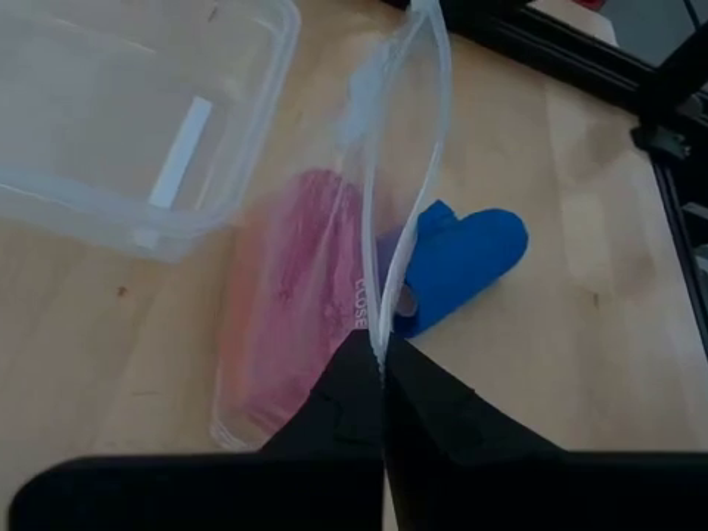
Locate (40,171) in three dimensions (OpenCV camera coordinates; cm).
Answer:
(-16.6, -4.9, 24.5)

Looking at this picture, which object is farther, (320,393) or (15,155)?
(15,155)

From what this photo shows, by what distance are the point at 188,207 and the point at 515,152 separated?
272 millimetres

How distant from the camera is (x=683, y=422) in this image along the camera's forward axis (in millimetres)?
317

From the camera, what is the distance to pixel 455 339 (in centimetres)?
28.6

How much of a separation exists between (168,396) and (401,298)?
0.121 metres

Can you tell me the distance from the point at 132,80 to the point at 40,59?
52 mm

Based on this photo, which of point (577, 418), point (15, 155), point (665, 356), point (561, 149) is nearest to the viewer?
point (15, 155)

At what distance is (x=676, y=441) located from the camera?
30.7cm

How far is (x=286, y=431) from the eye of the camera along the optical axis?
0.207 ft

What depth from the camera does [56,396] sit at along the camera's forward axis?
0.648 feet

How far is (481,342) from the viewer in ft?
0.958

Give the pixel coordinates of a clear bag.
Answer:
(348, 280)

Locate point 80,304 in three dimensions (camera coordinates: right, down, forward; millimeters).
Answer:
(-129, 18, 220)

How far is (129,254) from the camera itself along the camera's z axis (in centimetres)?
24.0

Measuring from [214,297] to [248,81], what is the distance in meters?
0.169

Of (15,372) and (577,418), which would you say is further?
(577,418)

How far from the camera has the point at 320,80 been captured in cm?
36.0
